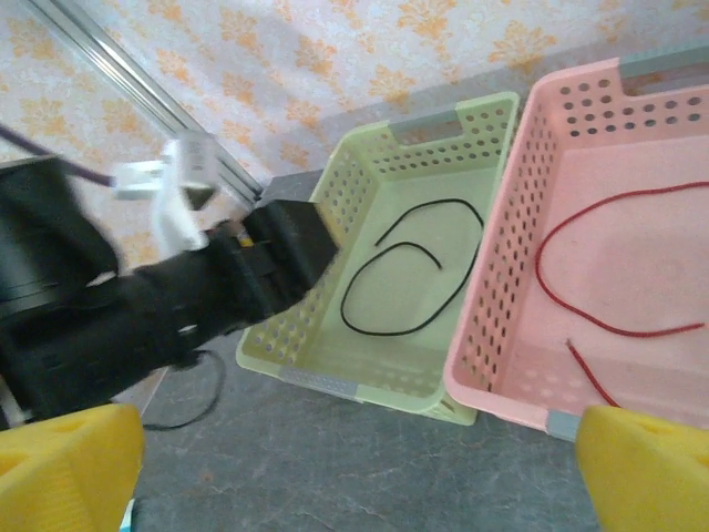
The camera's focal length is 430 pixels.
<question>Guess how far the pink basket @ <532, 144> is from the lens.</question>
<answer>36.4cm</answer>
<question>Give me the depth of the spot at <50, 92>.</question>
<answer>54.4cm</answer>
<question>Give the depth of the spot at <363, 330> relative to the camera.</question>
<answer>43.3cm</answer>
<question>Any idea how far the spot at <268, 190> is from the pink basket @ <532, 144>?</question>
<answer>45.3cm</answer>
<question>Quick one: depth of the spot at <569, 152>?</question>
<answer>41.5cm</answer>
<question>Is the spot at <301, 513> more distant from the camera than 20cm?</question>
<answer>Yes</answer>
